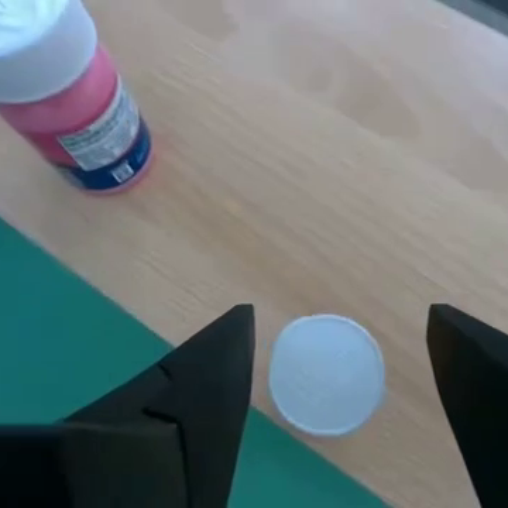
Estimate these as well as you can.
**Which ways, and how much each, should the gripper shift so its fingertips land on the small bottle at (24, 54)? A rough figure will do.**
left by 8 cm; up by 6 cm; forward by 3 cm

